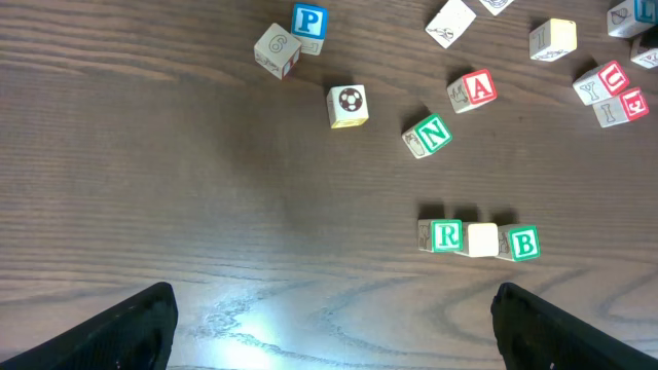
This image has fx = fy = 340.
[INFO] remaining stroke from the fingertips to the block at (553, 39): 29.5 cm
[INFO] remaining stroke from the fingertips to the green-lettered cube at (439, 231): 18.0 cm
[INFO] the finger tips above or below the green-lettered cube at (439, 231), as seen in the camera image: below
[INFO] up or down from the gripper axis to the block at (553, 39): up
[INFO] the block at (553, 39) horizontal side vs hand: right
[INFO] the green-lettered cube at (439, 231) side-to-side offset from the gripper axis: right 9.7 cm
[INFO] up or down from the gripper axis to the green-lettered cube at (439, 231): down
